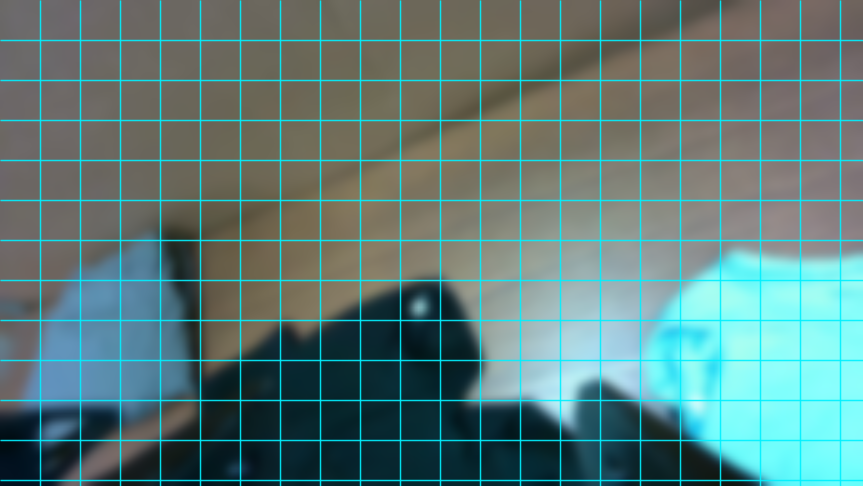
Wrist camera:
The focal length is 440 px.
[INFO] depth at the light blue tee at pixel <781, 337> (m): 0.385
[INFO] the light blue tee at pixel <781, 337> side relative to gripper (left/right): right
